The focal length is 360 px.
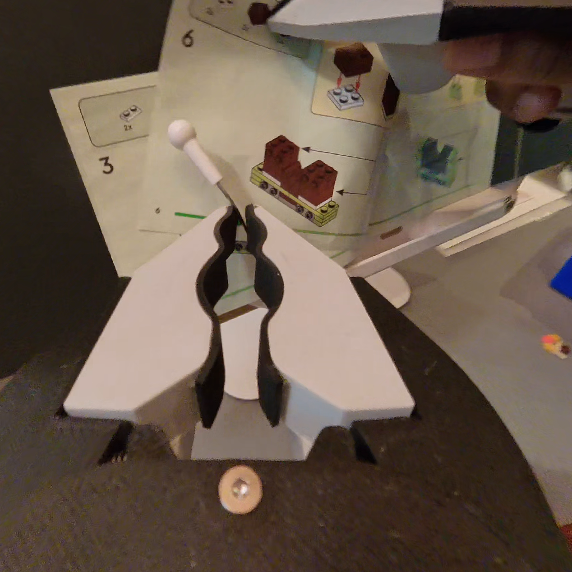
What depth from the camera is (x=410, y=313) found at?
37.9 centimetres

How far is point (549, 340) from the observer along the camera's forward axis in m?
0.383

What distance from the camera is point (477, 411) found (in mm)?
72

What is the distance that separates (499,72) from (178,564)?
167mm

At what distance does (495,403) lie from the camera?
33.2cm

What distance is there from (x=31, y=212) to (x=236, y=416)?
0.214 metres

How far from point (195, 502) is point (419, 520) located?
29mm

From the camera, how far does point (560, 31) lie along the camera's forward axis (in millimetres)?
103

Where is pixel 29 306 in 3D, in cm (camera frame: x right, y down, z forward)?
(-9.2, 0.6, 12.0)

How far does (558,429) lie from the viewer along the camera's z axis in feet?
1.078

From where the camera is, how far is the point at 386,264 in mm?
211

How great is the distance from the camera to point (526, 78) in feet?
0.437

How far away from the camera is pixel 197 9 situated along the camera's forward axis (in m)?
0.117

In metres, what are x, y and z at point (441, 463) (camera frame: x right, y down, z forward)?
(0.023, 0.027, 0.064)

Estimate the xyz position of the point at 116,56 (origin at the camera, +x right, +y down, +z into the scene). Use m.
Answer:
(-0.058, -0.078, 0.108)
